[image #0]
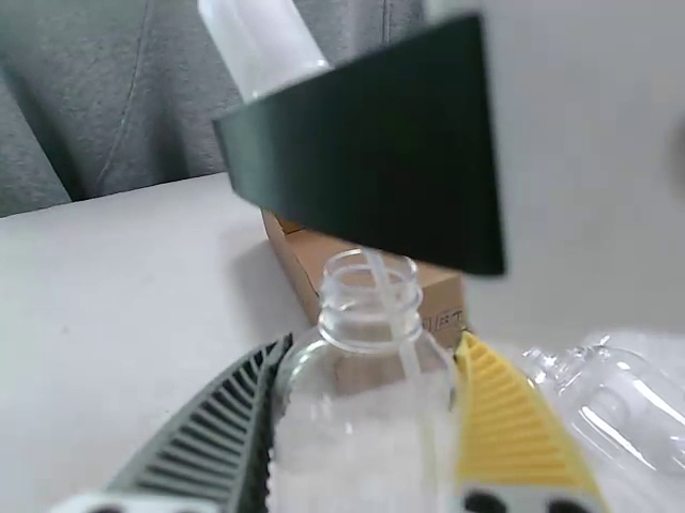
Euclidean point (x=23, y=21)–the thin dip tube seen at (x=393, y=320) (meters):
0.454
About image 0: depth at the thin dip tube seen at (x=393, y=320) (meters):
0.101
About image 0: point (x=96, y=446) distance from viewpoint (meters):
0.235
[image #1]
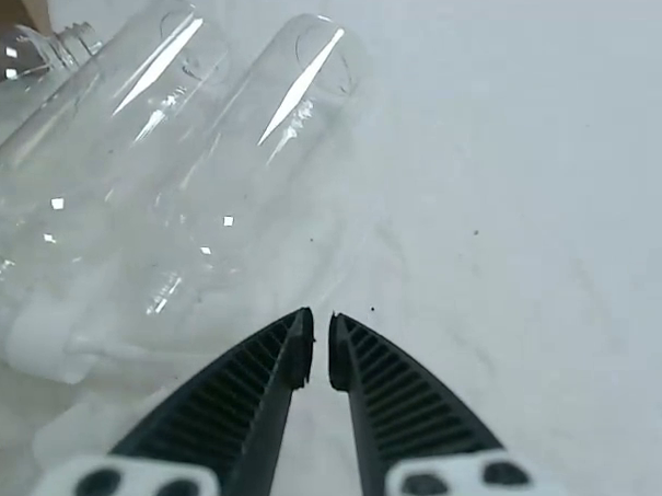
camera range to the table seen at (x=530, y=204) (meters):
0.196
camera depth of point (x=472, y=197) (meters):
0.193
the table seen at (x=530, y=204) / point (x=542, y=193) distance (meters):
0.008
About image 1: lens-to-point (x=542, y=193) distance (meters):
0.198
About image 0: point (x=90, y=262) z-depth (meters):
0.354
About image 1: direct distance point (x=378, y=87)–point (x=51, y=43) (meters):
0.127
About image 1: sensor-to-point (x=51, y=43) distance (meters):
0.188
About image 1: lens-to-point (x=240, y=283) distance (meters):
0.169
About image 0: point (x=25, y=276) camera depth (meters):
0.347
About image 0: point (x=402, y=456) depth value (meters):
0.103
